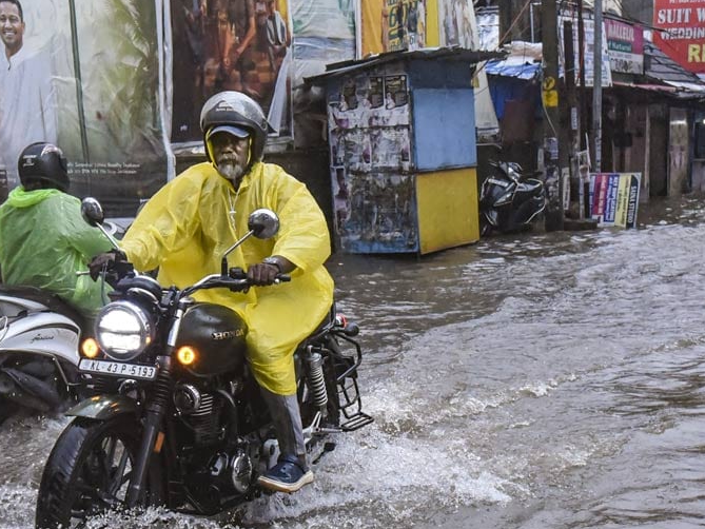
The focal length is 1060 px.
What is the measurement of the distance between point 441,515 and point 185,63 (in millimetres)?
9035

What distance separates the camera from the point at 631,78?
25727 millimetres

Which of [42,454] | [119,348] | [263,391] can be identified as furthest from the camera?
[42,454]

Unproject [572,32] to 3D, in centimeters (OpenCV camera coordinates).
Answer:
(408, -431, 1989)

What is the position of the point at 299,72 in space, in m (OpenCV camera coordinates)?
(-0.73, -2.65, 14.68)

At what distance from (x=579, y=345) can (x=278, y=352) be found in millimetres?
4522

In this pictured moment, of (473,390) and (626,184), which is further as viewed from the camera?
(626,184)

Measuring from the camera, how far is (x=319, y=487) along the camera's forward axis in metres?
4.77

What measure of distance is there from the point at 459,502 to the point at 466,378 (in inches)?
102

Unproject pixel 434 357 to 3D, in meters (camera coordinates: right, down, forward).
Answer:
(0.61, 0.69, 7.87)

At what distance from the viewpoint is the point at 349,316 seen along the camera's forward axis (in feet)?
31.5

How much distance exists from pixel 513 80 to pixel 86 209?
1753 cm

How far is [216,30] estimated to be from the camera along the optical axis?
1298 centimetres

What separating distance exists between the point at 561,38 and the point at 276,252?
20.1 m

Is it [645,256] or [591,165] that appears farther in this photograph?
[591,165]

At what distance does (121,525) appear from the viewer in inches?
141

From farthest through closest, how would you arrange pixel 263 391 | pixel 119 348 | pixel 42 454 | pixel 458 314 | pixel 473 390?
pixel 458 314
pixel 473 390
pixel 42 454
pixel 263 391
pixel 119 348

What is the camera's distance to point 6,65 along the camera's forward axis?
992cm

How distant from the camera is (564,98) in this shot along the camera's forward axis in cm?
1733

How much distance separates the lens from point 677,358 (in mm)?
7623

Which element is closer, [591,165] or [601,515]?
[601,515]

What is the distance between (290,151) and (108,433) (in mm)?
11021

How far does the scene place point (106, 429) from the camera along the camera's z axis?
358 cm
